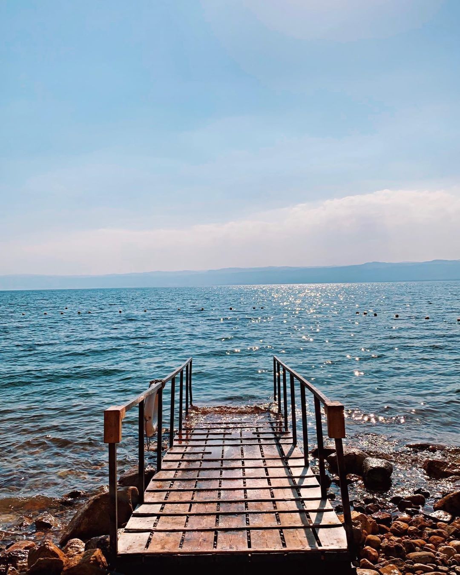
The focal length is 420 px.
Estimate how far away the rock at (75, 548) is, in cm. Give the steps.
Endpoints: (63, 552), (84, 543)
Actual span ~ 28.6 cm
Span in pixels = sqrt((84 - 63)**2 + (552 - 543)**2) = 23 px
Distance from the camera = focal length * actual span / span in pixels = 420 * 28.6 / 23 = 522.3 cm
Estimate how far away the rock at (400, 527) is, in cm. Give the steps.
Endpoints: (390, 527), (408, 527)
Actual span ~ 24.3 cm
Span in pixels = 408 - 390 = 18 px
Distance from the camera = focal length * actual span / span in pixels = 420 * 24.3 / 18 = 567.0 cm
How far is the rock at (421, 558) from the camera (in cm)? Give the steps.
Endpoints: (406, 556), (435, 558)
Actual span ~ 32.5 cm
Span in pixels = sqrt((435 - 406)**2 + (558 - 556)**2) = 29 px
Distance from the camera = focal length * actual span / span in pixels = 420 * 32.5 / 29 = 470.7 cm
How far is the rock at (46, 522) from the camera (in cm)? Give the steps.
Endpoints: (34, 522), (56, 522)
Actual span ~ 33.1 cm
Span in pixels = 56 - 34 = 22 px
Distance from the camera = focal length * actual span / span in pixels = 420 * 33.1 / 22 = 631.9 cm
